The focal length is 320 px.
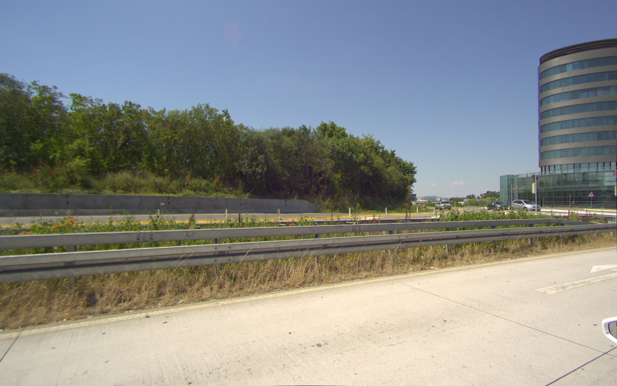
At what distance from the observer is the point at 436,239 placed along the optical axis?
7675 mm

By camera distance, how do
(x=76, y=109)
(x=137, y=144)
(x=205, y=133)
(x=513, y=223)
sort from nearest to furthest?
(x=513, y=223) < (x=76, y=109) < (x=137, y=144) < (x=205, y=133)

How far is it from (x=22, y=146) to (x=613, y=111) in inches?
4308

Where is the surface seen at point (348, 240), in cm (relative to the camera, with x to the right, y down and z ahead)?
(76, 88, 637)

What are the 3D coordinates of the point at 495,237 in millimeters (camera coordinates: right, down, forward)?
(5490, 1219, 9410)

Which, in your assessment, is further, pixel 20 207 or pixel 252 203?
pixel 252 203

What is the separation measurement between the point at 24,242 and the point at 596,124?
106470 mm

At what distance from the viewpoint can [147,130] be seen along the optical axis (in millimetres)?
21659

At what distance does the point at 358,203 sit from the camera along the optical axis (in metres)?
36.2

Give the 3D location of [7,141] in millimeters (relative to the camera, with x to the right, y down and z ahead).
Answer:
(-17104, -2938, 17849)

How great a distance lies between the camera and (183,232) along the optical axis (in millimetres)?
5017

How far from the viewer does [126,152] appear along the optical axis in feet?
70.1

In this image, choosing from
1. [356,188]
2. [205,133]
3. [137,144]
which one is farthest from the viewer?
[356,188]

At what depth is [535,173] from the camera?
123 feet

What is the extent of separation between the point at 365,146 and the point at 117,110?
99.2 ft

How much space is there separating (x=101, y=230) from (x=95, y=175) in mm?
17002

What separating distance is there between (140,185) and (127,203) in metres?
1.77

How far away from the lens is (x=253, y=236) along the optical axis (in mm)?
6374

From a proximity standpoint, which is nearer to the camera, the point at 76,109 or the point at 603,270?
the point at 603,270

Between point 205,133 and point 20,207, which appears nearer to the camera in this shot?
point 20,207

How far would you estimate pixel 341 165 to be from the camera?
36.3 m

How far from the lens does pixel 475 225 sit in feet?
31.9

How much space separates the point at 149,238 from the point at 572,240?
1301cm
